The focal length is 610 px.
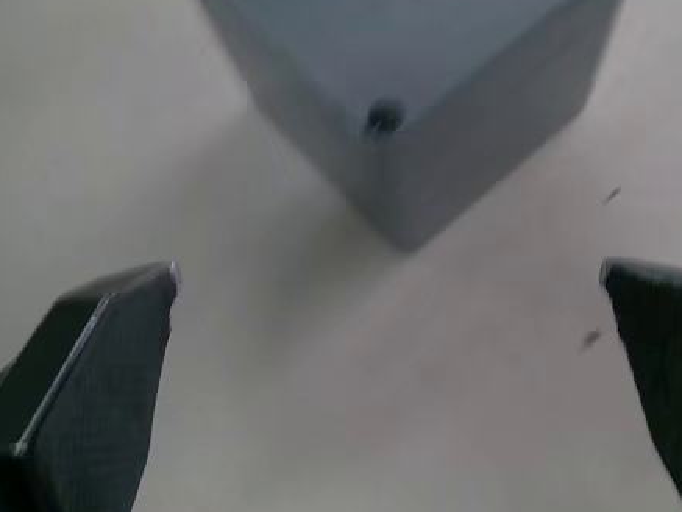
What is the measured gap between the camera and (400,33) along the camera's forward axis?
0.383 ft

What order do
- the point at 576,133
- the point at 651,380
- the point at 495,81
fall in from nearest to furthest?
1. the point at 651,380
2. the point at 495,81
3. the point at 576,133

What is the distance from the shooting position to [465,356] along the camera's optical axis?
5.77 inches

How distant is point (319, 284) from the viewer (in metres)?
0.163

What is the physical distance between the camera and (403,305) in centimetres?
15.6

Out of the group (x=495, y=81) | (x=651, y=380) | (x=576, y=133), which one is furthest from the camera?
(x=576, y=133)

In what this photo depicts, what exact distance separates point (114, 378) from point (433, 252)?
0.101 m

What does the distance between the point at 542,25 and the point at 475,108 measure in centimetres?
2.0

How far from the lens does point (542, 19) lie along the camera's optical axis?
0.373ft

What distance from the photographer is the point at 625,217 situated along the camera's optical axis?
0.497 ft

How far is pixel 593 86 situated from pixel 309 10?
0.259ft

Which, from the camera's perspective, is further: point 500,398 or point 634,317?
point 500,398

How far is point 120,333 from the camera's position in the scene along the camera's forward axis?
0.257 feet

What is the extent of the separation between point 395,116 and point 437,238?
5.8 cm

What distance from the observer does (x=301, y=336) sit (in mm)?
158

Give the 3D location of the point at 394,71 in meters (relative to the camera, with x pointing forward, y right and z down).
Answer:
(0.114, 0.010, -0.035)

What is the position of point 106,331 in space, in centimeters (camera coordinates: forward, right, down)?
(7.4, -2.8, 0.9)

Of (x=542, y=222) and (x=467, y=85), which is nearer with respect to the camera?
(x=467, y=85)

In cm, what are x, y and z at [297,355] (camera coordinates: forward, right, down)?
(15.6, -1.1, 2.5)

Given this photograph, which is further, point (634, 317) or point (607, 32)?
point (607, 32)

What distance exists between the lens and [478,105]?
122 mm

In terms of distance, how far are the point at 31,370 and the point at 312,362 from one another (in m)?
0.094

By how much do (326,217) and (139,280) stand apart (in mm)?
86
